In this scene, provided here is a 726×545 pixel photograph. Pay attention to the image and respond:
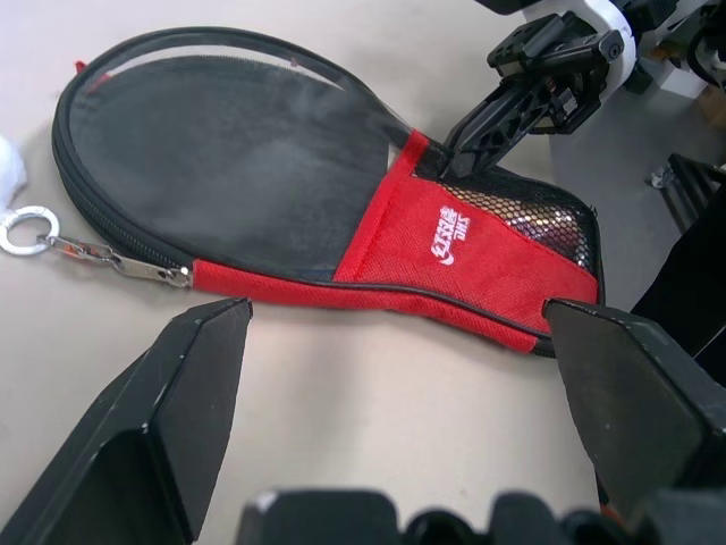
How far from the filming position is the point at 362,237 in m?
0.191

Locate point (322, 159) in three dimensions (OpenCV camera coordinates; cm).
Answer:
(-2.0, -5.8, 22.0)

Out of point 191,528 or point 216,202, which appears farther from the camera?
point 216,202

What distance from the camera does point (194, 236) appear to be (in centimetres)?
17.1

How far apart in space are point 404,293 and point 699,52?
26.7 cm

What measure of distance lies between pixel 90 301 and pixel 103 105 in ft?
0.309

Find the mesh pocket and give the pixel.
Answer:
[534, 221]

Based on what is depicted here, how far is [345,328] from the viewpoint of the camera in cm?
18.8

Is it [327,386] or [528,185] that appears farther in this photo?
[528,185]

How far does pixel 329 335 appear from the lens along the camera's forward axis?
0.184 meters

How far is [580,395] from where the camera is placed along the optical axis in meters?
0.089

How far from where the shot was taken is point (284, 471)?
0.151m

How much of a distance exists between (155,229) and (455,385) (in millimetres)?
134

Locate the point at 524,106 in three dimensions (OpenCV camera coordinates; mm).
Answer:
(84, -90, 233)

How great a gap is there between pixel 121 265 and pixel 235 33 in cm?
16.6

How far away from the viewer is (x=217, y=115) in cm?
21.7

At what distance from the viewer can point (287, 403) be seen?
164mm

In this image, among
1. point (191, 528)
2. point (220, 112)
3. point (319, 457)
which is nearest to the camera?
point (191, 528)
